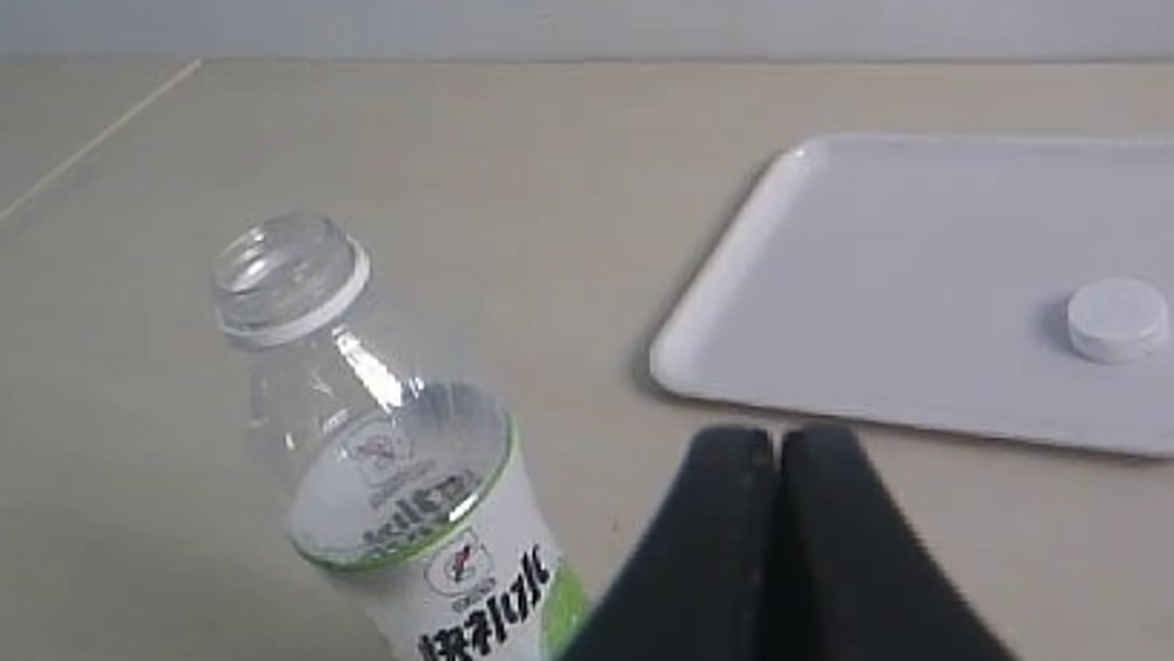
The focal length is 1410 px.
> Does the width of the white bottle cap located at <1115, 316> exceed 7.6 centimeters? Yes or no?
No
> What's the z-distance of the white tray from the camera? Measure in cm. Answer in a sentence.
In camera coordinates, the white tray has a depth of 64.8 centimeters.
